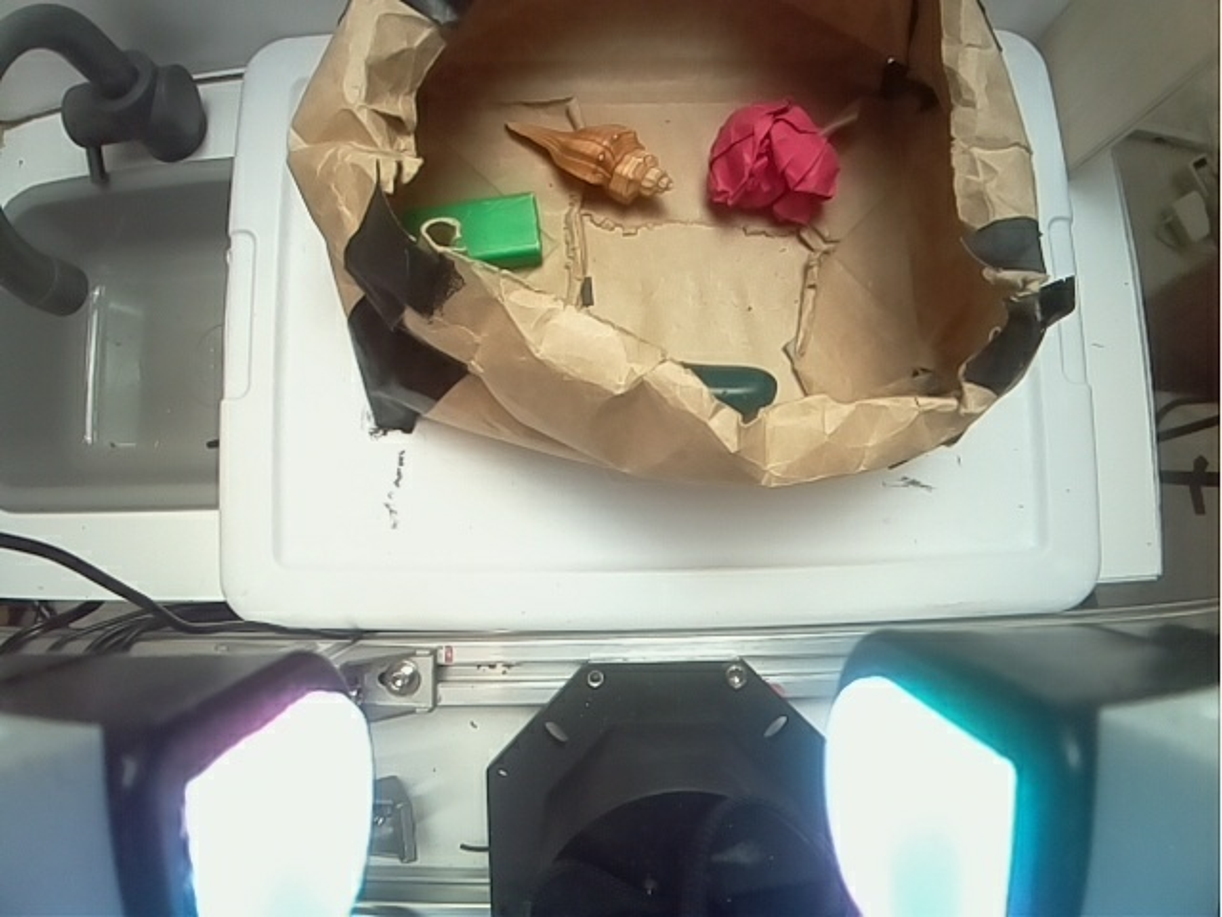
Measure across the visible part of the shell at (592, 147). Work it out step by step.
Physical span ≈ 2.8 cm
Endpoints: (575, 179), (606, 124)
Span in pixels = √((606 - 575)² + (179 - 124)²) = 63 px
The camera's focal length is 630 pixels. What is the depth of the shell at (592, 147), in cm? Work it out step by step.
Depth = focal length × physical span / span in pixels = 630 × 2.8 / 63 = 28.0 cm
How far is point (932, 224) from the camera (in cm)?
26.7
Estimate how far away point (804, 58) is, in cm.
28.4
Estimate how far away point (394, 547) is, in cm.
29.8
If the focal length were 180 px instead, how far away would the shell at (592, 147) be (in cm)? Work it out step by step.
Depth = focal length × physical span / span in pixels = 180 × 2.8 / 63 = 8.0 cm
